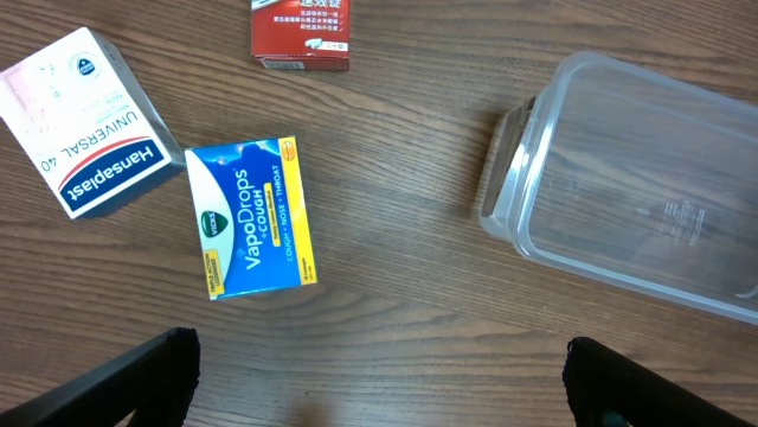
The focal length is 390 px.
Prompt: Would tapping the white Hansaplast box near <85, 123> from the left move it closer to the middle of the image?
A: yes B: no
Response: A

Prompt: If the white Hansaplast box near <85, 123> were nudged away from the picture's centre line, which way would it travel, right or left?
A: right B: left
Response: B

